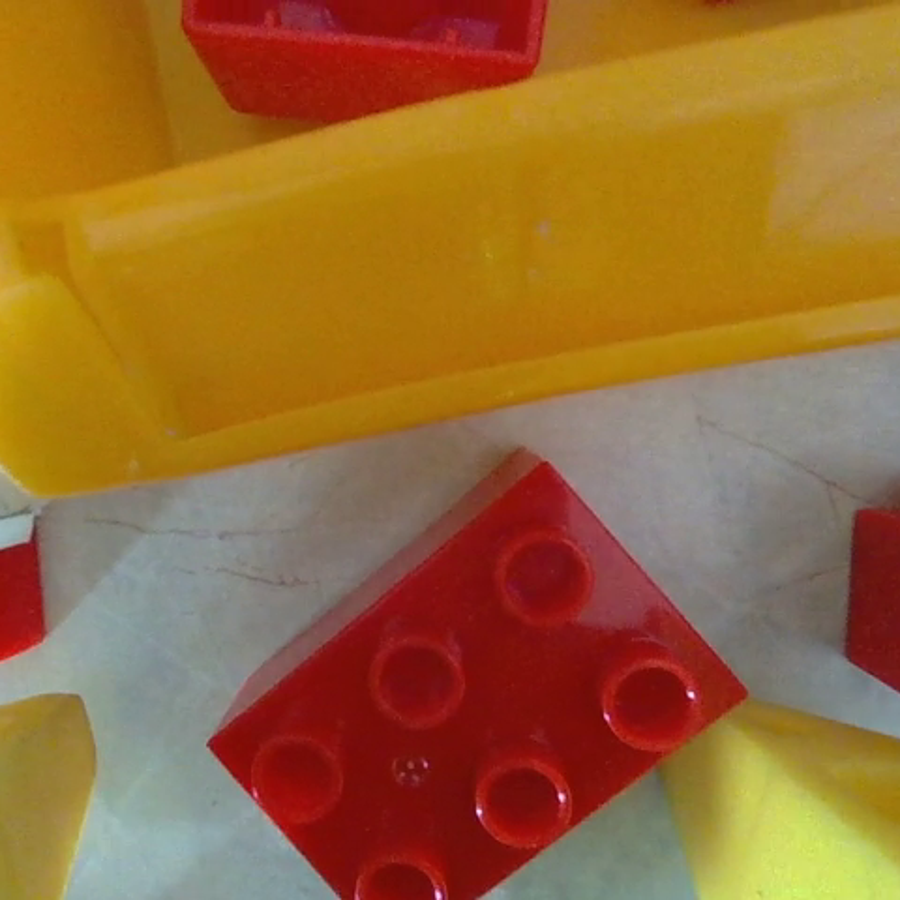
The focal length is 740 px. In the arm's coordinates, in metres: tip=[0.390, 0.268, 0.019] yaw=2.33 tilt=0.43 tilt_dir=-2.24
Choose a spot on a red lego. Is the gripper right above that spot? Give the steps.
Red lego: at (510, 674)
Spot straight below the gripper: (374, 730)
Offset right in the image ≈ 0.015 m
Offset up in the image ≈ 0.013 m
Image right, in the arm's axes = (cos(yaw), sin(yaw)) = (cos(2.33), sin(2.33)) = (-0.688, 0.725)
Image up, in the arm's axes = (-sin(yaw), cos(yaw)) = (-0.725, -0.688)
Move = offset right · image right + offset up · image up = 0.015 · (-0.688, 0.725) + 0.013 · (-0.725, -0.688) = (-0.020, 0.002) m
New position = tip + move = (0.390, 0.268) + (-0.020, 0.002) = (0.370, 0.270) m
Distance to move = √((-0.020)² + 0.002²) = 0.02010 m
Lined up (within 0.02 m)? 0.02010 ≥ 0.02, so no
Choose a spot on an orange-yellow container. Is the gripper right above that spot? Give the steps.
Orange-yellow container: at (139, 285)
Spot straight below the gripper: (374, 730)
Offset right in the image ≈ -0.013 m
Offset up in the image ≈ 0.048 m
Image right, in the arm's axes = (cos(yaw), sin(yaw)) = (cos(2.33), sin(2.33)) = (-0.688, 0.725)
Image up, in the arm's axes = (-sin(yaw), cos(yaw)) = (-0.725, -0.688)
Move = offset right · image right + offset up · image up = -0.013 · (-0.688, 0.725) + 0.048 · (-0.725, -0.688) = (-0.026, -0.042) m
New position = tip + move = (0.390, 0.268) + (-0.026, -0.042) = (0.364, 0.226) m
Distance to move = √((-0.026)² + (-0.042)²) = 0.049 m
Lined up (within 0.02 m)? 0.049 ≥ 0.02, so no
